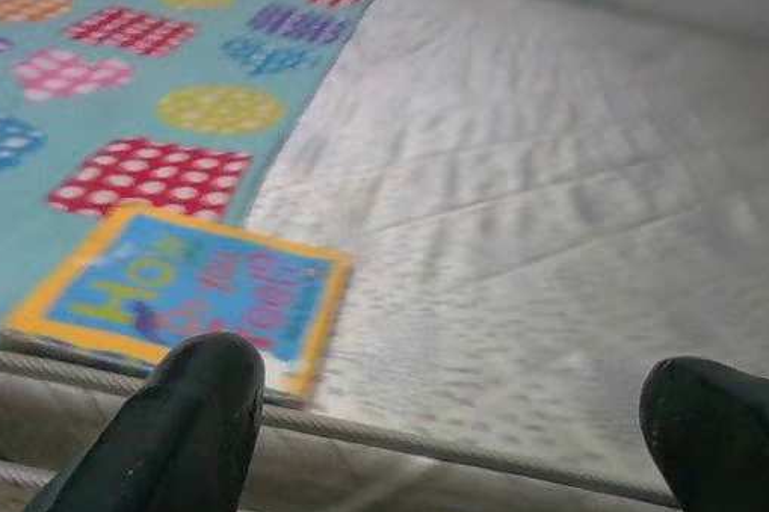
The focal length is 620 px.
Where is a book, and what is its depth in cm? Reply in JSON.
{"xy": [157, 278], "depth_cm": 43.7}
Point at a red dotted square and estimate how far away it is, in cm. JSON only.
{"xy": [188, 180], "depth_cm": 55.2}
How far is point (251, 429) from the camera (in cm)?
9.6
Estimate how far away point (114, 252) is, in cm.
44.7
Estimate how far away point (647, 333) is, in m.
0.501
